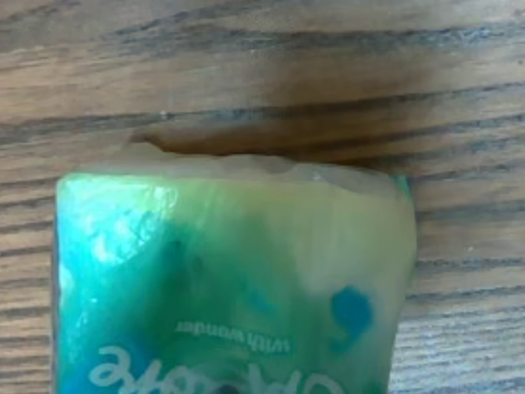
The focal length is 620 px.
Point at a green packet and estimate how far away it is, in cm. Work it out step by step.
Location: (234, 257)
Endpoints: (56, 339), (389, 372)
Size in the image = √((389 − 56)² + (372 − 339)²) = 335 px
True size ≈ 5.0 cm
Depth = focal length × true size / size in the image = 620 × 5.0 / 335 = 9.3 cm
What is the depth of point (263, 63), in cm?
10.7
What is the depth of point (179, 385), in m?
0.091
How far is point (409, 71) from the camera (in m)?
0.105
